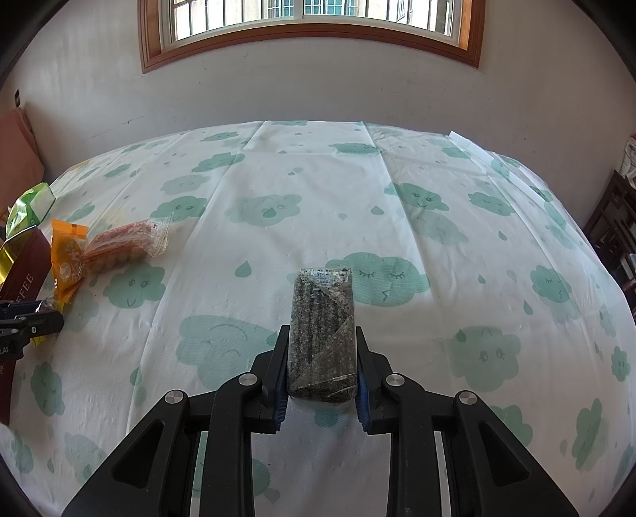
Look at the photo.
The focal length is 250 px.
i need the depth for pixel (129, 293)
Looks like 143 millimeters.
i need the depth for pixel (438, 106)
Looks like 830 millimeters.
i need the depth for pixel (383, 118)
Looks like 913 millimeters.
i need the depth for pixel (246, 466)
Looks like 41 millimeters.
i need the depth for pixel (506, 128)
Looks like 817 millimeters.
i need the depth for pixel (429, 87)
Looks like 777 millimeters.
